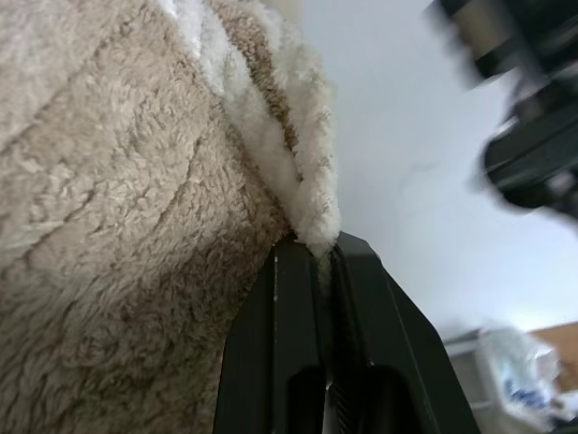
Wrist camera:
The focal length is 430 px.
closer one (the spot at 424,186, the spot at 71,15)	The spot at 71,15.
camera depth of the spot at 337,306	7.5 cm.
depth of the spot at 47,75	6.9 cm.
the spot at 94,231 depth	7.0 cm.
